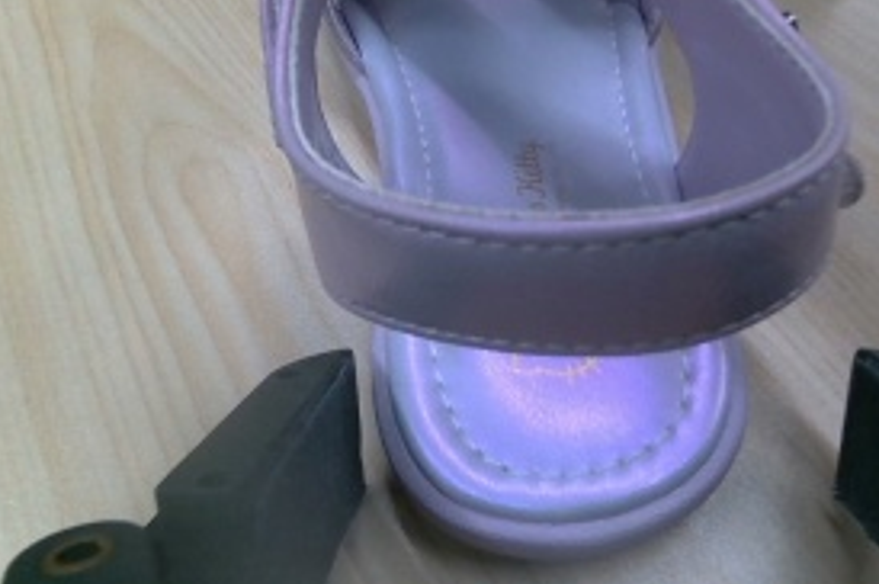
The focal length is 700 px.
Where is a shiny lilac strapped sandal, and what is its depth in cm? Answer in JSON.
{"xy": [559, 255], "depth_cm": 5.8}
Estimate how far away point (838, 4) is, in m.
0.164
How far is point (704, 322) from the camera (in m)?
0.065
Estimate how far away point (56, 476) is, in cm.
10.8
